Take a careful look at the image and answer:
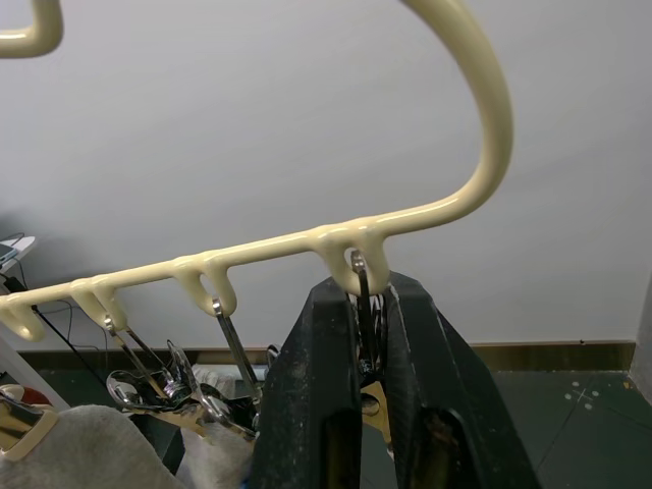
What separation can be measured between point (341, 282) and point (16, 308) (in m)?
0.105

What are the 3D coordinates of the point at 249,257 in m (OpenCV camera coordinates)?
(-0.019, 0.004, 0.096)

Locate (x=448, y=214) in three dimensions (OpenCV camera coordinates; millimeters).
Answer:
(24, -5, 80)

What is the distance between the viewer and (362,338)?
0.277ft

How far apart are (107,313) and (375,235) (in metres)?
0.081

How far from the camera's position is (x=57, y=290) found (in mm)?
115

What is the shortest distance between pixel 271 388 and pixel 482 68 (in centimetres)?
6.5

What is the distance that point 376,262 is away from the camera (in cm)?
8.4

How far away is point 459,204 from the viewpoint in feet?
0.255

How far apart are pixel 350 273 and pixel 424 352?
0.025 metres

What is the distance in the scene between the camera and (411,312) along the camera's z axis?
0.247ft

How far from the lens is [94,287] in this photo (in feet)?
0.348

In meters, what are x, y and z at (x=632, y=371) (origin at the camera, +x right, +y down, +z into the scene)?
(0.728, 0.314, 0.933)

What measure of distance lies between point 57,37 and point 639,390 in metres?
1.225

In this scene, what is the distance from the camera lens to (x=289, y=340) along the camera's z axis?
0.074m

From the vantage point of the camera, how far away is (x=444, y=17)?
0.065 m

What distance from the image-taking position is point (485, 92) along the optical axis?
0.069m
